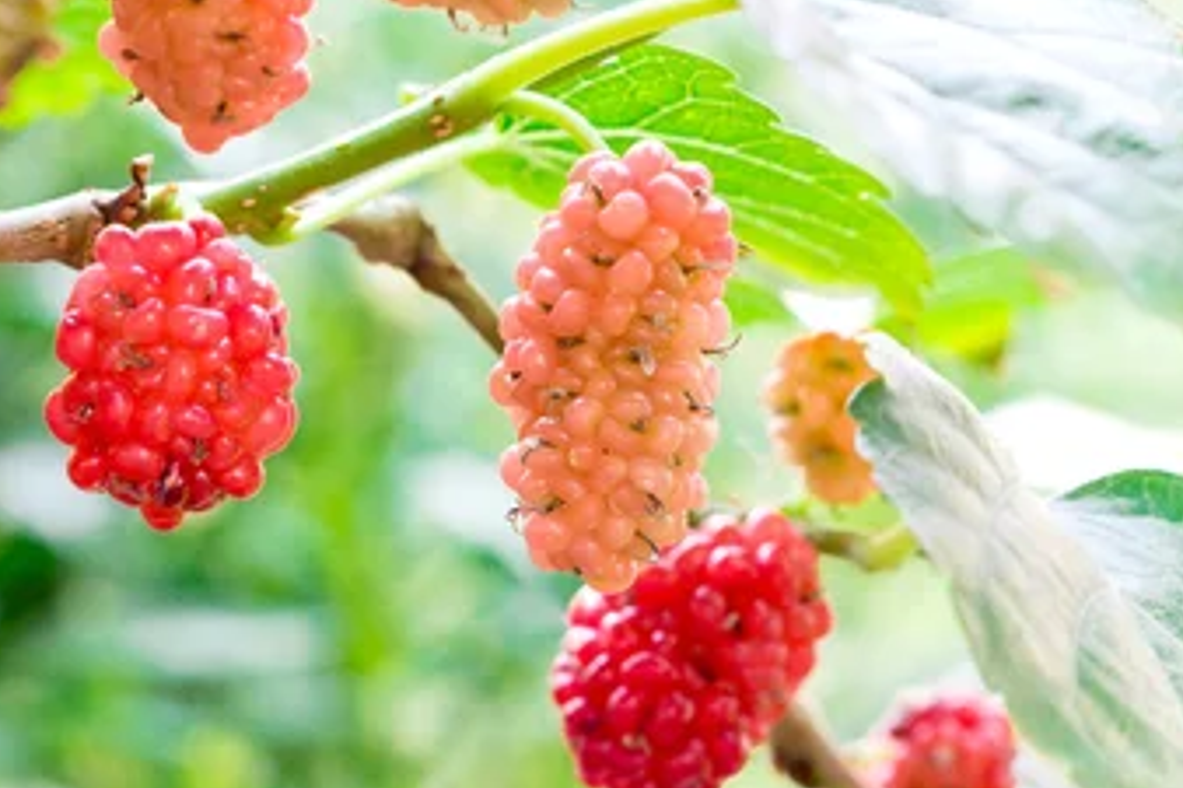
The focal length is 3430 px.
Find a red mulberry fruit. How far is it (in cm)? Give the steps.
Pixel: (173, 369)
Opposite edges: (169, 527), (176, 222)
Apparent size = √((176 - 169)² + (527 - 222)²) = 305 px
True size ≈ 1.8 cm
Distance = focal length × true size / apparent size = 3430 × 1.8 / 305 = 20.2 cm
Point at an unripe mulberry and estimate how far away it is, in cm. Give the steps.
Pixel: (617, 362)
Opposite edges: (589, 583), (645, 141)
Apparent size = √((645 - 589)² + (583 - 141)²) = 446 px
True size ≈ 2.6 cm
Distance = focal length × true size / apparent size = 3430 × 2.6 / 446 = 20.0 cm
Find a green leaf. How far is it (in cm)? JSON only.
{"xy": [1167, 688], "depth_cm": 19.4}
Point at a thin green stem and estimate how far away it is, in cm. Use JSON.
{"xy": [449, 106], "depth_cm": 20.8}
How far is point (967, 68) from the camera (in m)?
0.181
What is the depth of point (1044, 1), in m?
0.188
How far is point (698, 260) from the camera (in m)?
0.202
